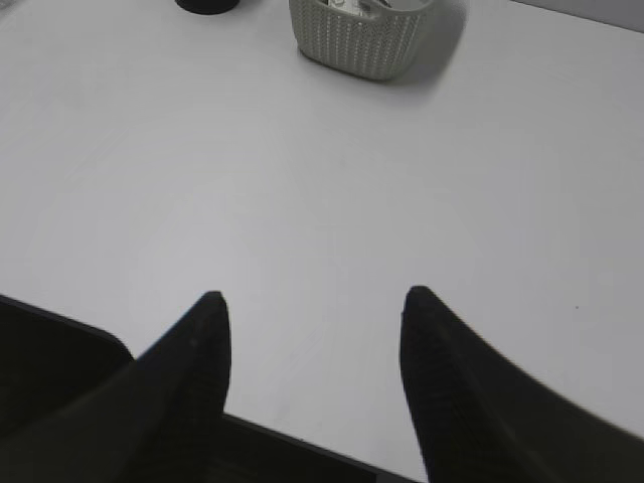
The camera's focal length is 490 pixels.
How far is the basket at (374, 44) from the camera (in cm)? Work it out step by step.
Actual size ≈ 12.6 cm
Opposite edges: (297, 40), (421, 40)
Size in pixels = 421 - 297 = 124 px
Distance = focal length * actual size / size in pixels = 490 * 12.6 / 124 = 49.8 cm
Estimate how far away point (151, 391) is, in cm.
7.6
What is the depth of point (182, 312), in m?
0.354
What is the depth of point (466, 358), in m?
0.087
